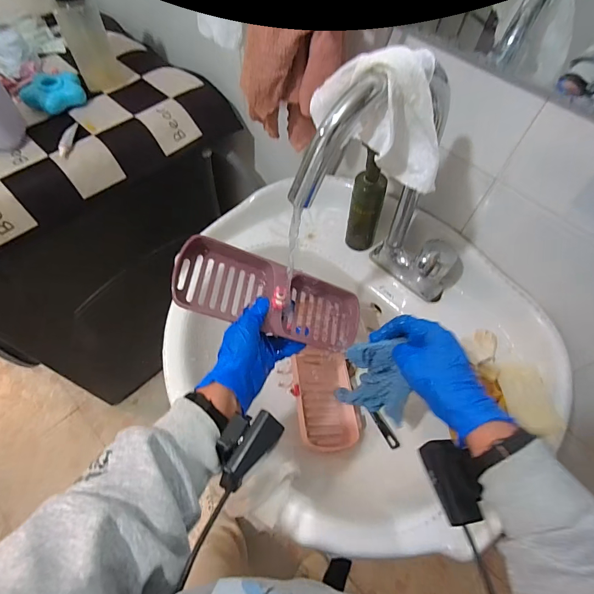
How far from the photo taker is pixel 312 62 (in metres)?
0.416

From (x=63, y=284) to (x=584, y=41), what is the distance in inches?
46.88

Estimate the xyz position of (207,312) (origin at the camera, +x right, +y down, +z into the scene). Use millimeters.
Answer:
(-108, 18, 432)

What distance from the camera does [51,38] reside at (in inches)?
28.77

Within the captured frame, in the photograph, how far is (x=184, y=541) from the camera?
274 millimetres

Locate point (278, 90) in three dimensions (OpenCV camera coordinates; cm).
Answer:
(-2.3, -26.1, 45.4)

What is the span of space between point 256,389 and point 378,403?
0.178 metres

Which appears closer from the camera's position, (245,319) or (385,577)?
(245,319)

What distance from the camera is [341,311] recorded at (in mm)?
524

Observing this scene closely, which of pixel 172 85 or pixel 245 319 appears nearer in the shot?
pixel 245 319

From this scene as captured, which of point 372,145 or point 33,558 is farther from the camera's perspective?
point 372,145

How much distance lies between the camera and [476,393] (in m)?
0.322

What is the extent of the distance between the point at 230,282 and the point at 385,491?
1.184 ft

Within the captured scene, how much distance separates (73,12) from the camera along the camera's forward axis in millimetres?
592

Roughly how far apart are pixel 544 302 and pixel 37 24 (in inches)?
42.27

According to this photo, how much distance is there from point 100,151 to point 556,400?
0.757m

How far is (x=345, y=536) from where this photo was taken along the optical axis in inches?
16.46

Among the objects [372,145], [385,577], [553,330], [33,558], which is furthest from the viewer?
[385,577]

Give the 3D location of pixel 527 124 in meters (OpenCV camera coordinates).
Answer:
(0.248, -0.185, 0.387)

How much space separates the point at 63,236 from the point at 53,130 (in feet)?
0.667

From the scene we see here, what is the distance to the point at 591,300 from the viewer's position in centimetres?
49.8

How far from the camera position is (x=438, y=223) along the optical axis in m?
0.538

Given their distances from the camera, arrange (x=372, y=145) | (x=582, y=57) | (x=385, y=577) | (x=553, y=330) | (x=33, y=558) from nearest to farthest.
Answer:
(x=33, y=558) < (x=372, y=145) < (x=553, y=330) < (x=582, y=57) < (x=385, y=577)
